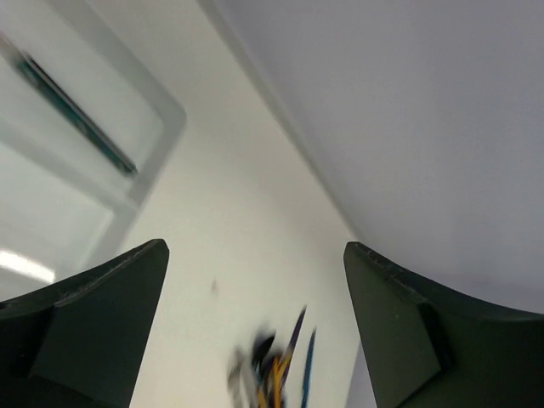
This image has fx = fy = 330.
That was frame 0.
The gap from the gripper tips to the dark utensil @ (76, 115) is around 20.3 centimeters.
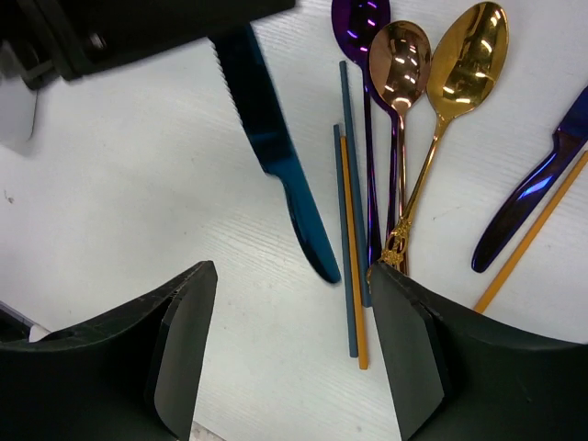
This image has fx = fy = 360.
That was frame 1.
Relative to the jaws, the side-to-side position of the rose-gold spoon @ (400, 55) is 6.7 centimeters right.
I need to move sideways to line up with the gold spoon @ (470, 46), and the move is 10.6 centimeters right.
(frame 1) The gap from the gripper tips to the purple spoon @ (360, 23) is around 17.7 centimeters.
